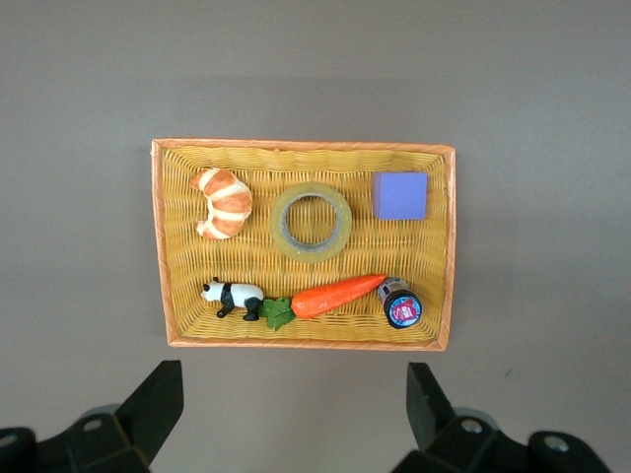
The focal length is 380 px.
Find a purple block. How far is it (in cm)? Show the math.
Location: (400, 195)
Opposite edges: (400, 172), (400, 219)
Apparent span = 219 − 172 = 47 px
Physical span ≈ 6.0 cm
Depth = focal length × physical span / apparent span = 380 × 6.0 / 47 = 48.5 cm
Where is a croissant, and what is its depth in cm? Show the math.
Location: (224, 202)
Opposite edges: (218, 169), (227, 238)
Apparent span = √((227 − 218)² + (238 − 169)²) = 70 px
Physical span ≈ 9.5 cm
Depth = focal length × physical span / apparent span = 380 × 9.5 / 70 = 51.6 cm
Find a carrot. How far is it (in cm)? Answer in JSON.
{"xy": [335, 293], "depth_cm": 55.8}
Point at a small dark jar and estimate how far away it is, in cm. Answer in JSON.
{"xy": [398, 302], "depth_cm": 50.0}
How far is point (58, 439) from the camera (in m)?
0.105
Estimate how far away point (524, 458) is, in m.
0.098
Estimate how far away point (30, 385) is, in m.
0.610
